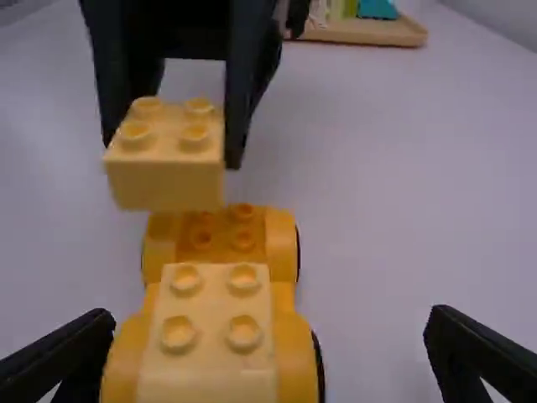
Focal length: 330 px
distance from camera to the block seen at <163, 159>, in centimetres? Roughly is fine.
roughly 9 cm

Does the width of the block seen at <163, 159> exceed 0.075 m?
nope

